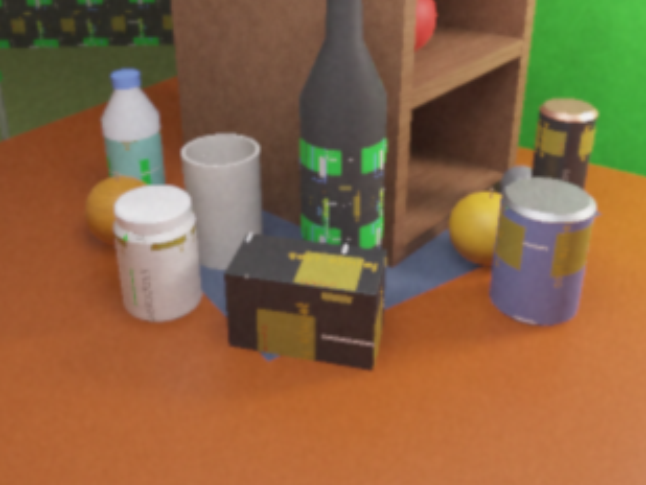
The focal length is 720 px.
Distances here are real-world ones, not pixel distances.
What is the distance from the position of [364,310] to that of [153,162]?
1.106ft

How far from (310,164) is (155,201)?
0.460 feet

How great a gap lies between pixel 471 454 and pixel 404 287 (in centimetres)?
19.9

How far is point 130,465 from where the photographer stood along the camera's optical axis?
0.52 m

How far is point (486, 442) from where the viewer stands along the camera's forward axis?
547 mm

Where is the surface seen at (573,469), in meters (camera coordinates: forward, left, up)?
(0.529, -0.166, -0.150)

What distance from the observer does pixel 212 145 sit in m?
0.73

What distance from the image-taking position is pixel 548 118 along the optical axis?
28.74 inches

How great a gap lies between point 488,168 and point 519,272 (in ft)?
0.90

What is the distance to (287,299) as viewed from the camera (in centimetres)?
58.5

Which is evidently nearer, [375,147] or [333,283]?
[333,283]

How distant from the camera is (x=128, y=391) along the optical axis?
1.889 feet

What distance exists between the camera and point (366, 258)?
0.61 meters

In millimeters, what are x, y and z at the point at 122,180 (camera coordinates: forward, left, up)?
(734, 210, 64)

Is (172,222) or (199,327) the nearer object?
(172,222)

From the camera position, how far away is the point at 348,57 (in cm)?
58.3

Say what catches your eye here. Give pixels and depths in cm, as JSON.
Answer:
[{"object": "bottle", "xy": [343, 124], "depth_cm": 59.6}, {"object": "jar", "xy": [157, 253], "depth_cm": 60.7}, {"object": "mug", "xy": [222, 195], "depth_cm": 68.0}]
